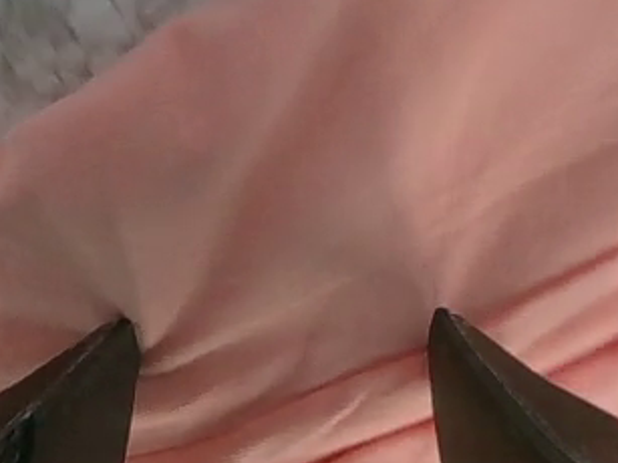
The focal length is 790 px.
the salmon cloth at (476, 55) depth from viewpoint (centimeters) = 13.4
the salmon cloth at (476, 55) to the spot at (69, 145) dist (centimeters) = 6.9
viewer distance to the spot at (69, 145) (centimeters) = 12.7
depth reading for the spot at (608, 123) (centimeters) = 14.7
